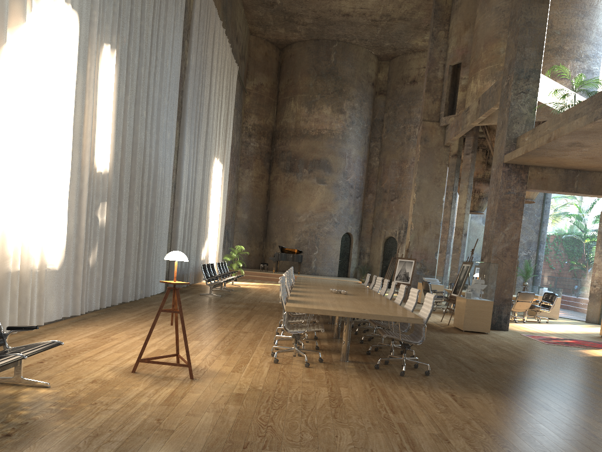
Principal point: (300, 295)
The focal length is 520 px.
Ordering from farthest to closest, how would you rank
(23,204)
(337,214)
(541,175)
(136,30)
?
(337,214) > (541,175) > (136,30) > (23,204)

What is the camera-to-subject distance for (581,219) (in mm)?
33534

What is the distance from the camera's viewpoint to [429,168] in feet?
61.3

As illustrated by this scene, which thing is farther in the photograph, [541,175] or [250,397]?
[541,175]

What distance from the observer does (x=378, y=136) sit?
88.2 ft

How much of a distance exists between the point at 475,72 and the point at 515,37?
171 inches

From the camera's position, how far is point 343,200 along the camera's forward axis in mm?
25576

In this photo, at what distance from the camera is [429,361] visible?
293 inches

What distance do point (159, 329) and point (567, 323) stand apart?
499 inches

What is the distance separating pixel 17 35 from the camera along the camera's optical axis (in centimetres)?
587

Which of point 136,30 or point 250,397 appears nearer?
point 250,397

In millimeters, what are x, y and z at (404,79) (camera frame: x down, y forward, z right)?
(-10641, 25458, 5113)

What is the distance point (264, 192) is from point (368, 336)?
1937cm

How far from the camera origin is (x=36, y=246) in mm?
6747

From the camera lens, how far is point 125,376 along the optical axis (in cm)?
514

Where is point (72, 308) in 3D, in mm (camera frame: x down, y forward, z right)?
(189, 8048, -3567)

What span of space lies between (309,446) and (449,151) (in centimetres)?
1704

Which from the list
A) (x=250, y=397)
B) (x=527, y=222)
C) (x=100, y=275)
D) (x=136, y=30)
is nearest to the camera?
(x=250, y=397)

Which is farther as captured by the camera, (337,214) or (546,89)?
(337,214)

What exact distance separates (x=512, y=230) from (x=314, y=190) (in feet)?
47.1

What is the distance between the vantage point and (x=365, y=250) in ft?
89.7

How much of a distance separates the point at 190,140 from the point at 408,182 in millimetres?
13855

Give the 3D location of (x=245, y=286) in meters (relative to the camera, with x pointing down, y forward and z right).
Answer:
(-0.32, 18.34, -1.97)
